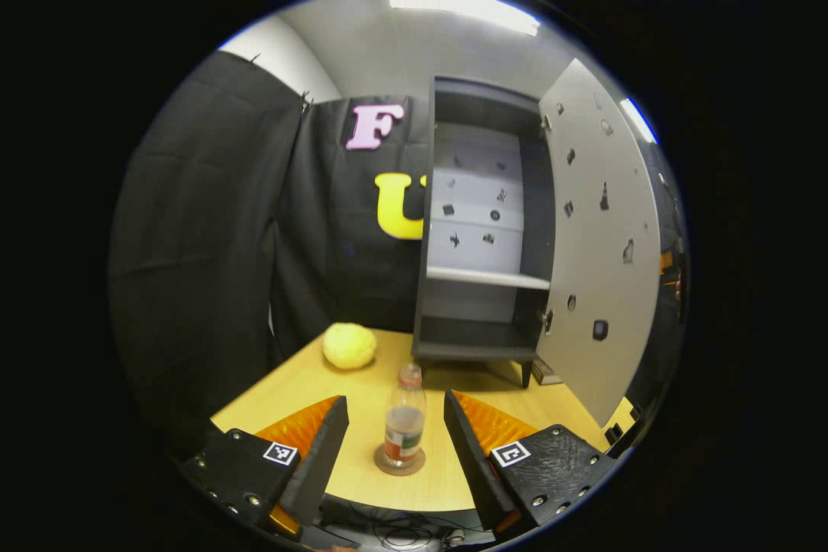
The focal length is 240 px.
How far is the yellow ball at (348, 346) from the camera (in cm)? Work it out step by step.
Physical size: about 16.1 cm
Edge pixels: (321, 346), (377, 346)
Apparent size = 377 - 321 = 56 px
Depth = focal length * physical size / apparent size = 240 * 16.1 / 56 = 69.0 cm
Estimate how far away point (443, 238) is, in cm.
81.4
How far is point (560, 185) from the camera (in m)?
0.463
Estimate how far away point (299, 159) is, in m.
1.080
